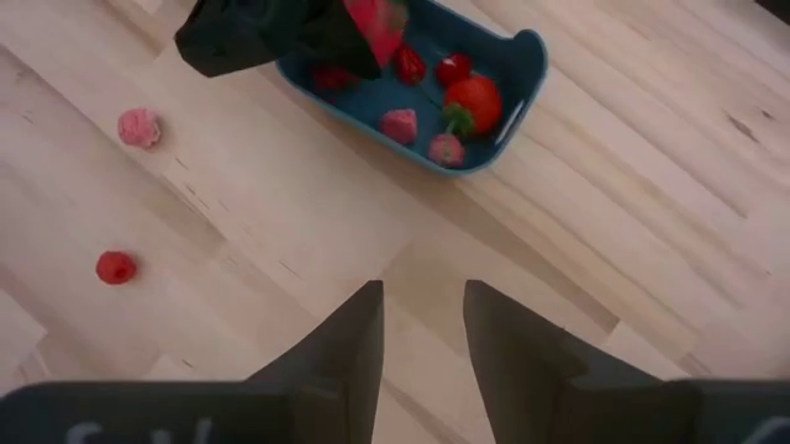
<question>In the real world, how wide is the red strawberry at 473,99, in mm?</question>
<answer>38 millimeters</answer>
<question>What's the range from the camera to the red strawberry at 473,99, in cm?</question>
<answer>26.5 centimeters</answer>
